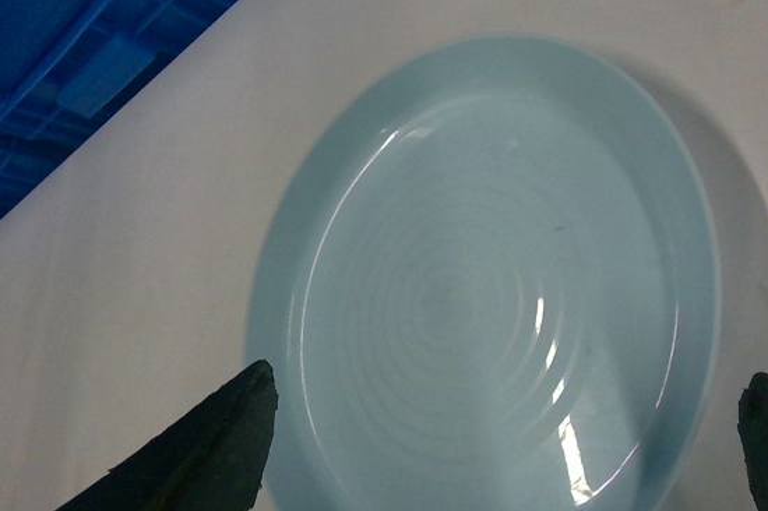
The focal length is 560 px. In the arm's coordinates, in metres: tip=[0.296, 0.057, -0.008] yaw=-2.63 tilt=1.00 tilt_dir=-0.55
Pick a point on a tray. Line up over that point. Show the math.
Tray: at (489, 286)
Spot straight below the gripper: (633, 400)
Gap right in the picture ≈ -0.045 m
Gap up in the picture ≈ 0.038 m
Picture right, in the arm's axes = (cos(yaw), sin(yaw)) = (cos(-2.63), sin(-2.63)) = (-0.872, -0.490)
Picture up, in the arm's axes = (-sin(yaw), cos(yaw)) = (0.490, -0.872)
Move = gap right * picture right + gap up * picture up = -0.045 * (-0.872, -0.490) + 0.038 * (0.490, -0.872) = (0.058, -0.011) m
Goal = tip + move = (0.296, 0.057) + (0.058, -0.011) = (0.354, 0.046) m
Distance to move = sqrt(0.058^2 + (-0.011)^2) = 0.059 m
Lined up to begin with (within 0.02 m)? 0.059 >= 0.02, so no
